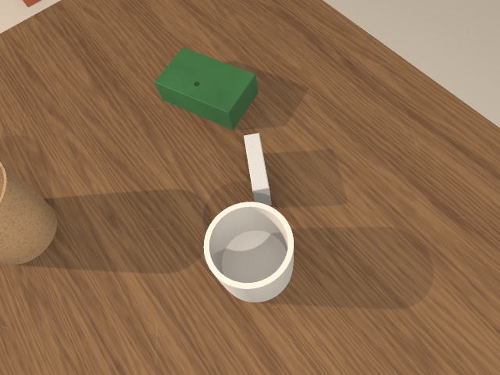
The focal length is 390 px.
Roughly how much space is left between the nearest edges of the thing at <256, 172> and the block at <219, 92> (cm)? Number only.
3.6
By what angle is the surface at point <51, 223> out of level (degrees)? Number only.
85
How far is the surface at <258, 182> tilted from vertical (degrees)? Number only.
90
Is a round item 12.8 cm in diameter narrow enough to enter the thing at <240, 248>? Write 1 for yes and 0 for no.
0
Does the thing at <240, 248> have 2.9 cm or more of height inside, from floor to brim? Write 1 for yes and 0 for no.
1
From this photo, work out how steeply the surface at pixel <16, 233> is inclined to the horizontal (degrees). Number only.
86
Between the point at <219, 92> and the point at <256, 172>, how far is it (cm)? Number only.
10.6
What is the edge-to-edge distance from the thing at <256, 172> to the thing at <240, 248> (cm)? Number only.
2.1
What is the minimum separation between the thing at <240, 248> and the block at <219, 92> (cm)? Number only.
11.3
